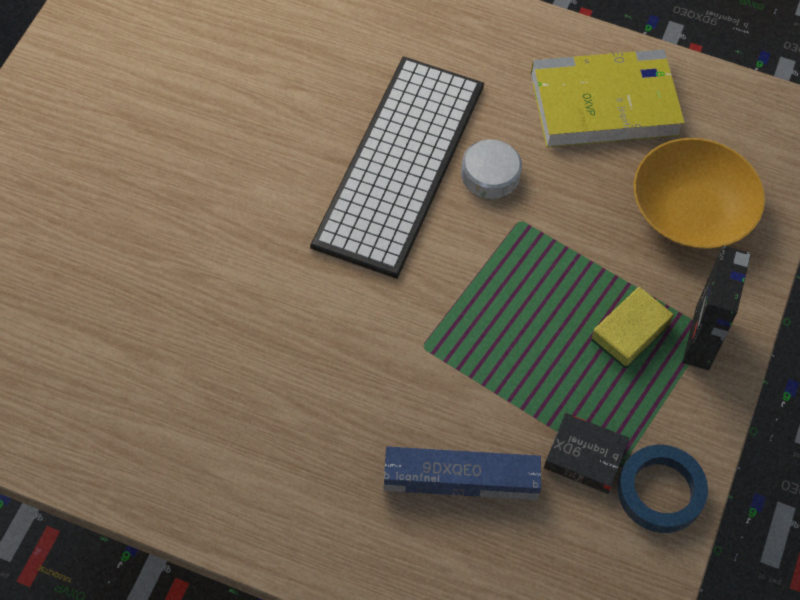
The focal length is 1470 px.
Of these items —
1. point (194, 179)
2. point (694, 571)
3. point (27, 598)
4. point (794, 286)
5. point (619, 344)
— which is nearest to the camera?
point (694, 571)

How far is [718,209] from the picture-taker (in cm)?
208.7

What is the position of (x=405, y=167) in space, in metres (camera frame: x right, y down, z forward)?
(0.008, -0.189, 2.089)

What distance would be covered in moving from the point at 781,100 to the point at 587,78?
0.297 meters

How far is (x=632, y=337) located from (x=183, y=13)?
33.55 inches

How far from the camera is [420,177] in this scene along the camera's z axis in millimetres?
2085

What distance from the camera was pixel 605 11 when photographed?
10.813 ft

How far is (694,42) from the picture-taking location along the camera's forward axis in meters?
3.261

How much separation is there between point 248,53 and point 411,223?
0.391 meters

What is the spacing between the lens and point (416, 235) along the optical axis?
6.710ft

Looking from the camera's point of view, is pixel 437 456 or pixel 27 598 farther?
pixel 27 598

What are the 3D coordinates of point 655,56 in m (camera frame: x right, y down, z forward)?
(0.381, -0.363, 2.184)

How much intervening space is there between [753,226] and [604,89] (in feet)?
1.008

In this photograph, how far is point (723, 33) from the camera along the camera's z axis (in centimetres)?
327.6

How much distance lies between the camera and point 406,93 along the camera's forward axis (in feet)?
7.064

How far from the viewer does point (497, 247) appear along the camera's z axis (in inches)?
80.64

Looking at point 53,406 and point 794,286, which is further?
point 794,286
